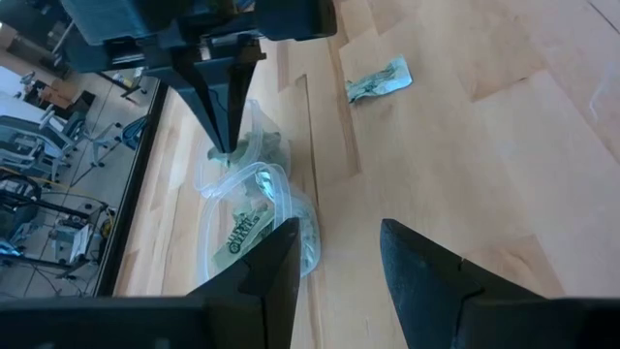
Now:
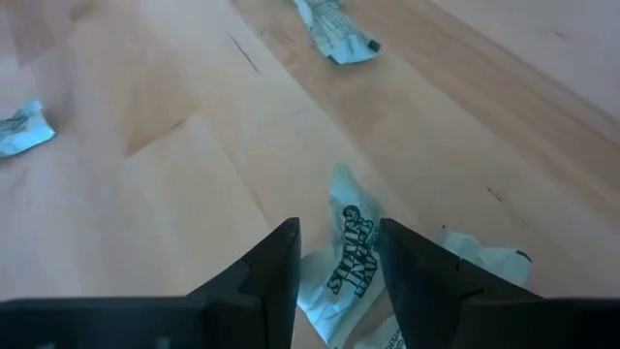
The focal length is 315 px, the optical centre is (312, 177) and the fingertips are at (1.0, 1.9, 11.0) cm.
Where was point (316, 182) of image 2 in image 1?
out of view
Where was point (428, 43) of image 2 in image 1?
out of view
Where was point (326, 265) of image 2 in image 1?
out of view
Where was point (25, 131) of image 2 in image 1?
[394, 79]
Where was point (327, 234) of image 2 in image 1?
out of view
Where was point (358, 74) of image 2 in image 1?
out of view
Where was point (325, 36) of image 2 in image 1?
out of view
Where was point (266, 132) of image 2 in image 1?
out of view
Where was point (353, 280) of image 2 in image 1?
out of view
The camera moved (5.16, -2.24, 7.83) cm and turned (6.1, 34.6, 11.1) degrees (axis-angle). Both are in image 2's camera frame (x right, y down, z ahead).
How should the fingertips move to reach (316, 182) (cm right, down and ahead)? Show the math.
Same point in image 1: out of view, so can't triangulate
Estimated depth ≈ 12.6 cm
Right of the camera = (x - centre x) * depth / focal length = (316 - 312) * 12.6 / 315 = 0.2 cm
Down from the camera = (y - centre y) * depth / focal length = (182 - 177) * 12.6 / 315 = 0.2 cm
From the fingertips = (right, down, depth) - fingertips = (0.2, 0.2, 12.6) - (1.0, 1.9, 11.0) = (-0.8, -1.7, 1.6) cm
Between the fingers? no
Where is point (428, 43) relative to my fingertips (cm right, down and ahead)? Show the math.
Same point in image 1: out of view, so can't triangulate
Estimated depth ≈ 14.1 cm
Right of the camera = (x - centre x) * depth / focal length = (428 - 312) * 14.1 / 315 = 5.2 cm
Down from the camera = (y - centre y) * depth / focal length = (43 - 177) * 14.1 / 315 = -6.0 cm
From the fingertips = (right, down, depth) - fingertips = (5.2, -6.0, 14.1) - (1.0, 1.9, 11.0) = (4.2, -7.9, 3.1) cm
Between the fingers? no
